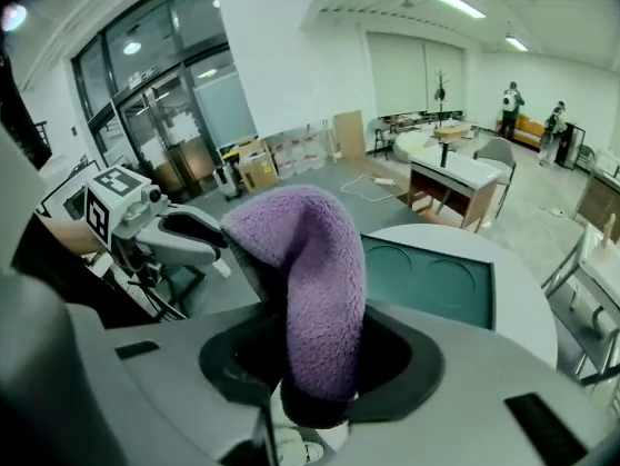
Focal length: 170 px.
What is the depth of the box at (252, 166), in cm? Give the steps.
Real size ≈ 51.9 cm
Opposite edges: (239, 171), (272, 160)
Apparent size = sqrt((272 - 239)^2 + (171 - 160)^2) = 35 px
Depth = focal length * real size / apparent size = 170 * 51.9 / 35 = 252.1 cm
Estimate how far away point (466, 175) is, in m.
0.85
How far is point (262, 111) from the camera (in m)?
2.52
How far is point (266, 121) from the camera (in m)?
2.62
